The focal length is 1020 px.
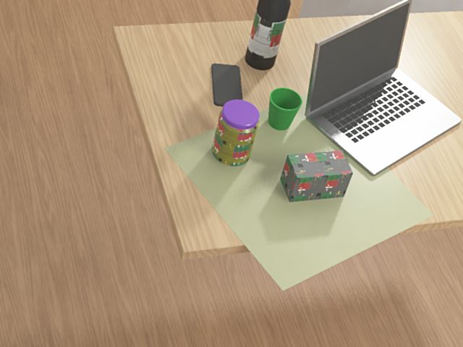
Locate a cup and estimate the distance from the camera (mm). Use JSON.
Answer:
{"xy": [283, 108], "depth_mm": 2375}

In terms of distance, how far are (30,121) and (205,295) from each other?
0.810 meters

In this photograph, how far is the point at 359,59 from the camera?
2.415 m

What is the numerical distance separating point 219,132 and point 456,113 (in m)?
0.662

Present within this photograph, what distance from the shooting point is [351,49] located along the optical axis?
7.763ft

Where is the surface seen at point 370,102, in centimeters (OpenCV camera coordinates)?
(33.7, -17.3, 246.0)

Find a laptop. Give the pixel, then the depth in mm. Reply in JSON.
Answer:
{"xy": [372, 94], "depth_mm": 2483}

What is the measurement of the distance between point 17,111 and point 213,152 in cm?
110.1

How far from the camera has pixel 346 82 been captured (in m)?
2.428

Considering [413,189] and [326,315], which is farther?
[326,315]

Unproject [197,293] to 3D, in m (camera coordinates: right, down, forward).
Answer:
(-0.093, 0.330, 2.800)

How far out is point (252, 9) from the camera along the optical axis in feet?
12.178

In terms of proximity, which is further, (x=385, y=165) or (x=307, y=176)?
(x=385, y=165)

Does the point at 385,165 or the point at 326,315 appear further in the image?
the point at 326,315

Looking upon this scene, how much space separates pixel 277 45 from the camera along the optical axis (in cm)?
244.8

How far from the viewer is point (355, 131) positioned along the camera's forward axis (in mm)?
2380

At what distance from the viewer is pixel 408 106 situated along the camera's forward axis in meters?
2.474

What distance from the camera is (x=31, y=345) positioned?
2.596 meters

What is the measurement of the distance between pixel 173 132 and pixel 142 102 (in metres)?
0.116
